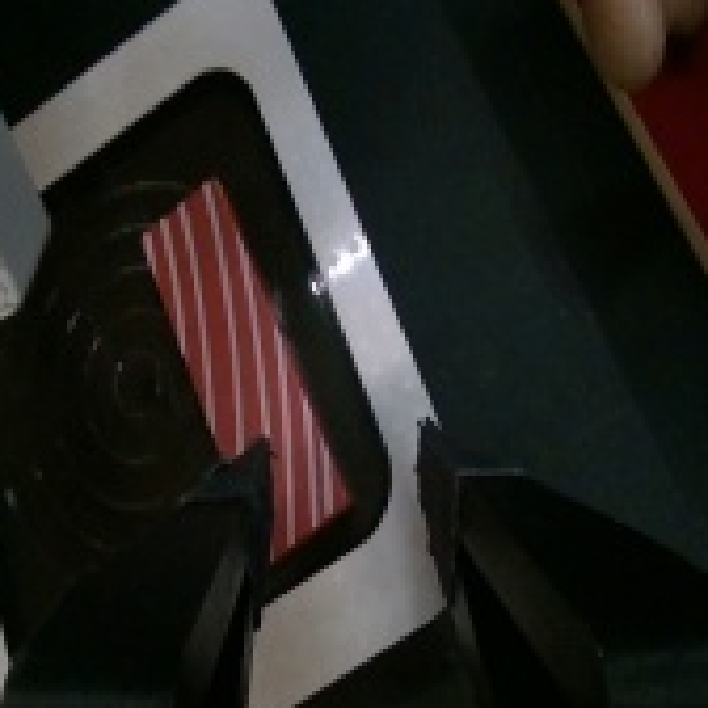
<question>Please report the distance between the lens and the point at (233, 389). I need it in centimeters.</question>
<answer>Looks like 16.4 centimeters.</answer>
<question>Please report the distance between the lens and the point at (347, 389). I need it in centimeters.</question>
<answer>Looks like 17.3 centimeters.</answer>
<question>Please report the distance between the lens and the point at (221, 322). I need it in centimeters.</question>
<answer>Looks like 16.7 centimeters.</answer>
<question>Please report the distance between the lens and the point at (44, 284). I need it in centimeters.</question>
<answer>Looks like 19.8 centimeters.</answer>
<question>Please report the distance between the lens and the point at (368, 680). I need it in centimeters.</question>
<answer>Looks like 17.0 centimeters.</answer>
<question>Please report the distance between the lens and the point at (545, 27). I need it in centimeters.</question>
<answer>Looks like 18.8 centimeters.</answer>
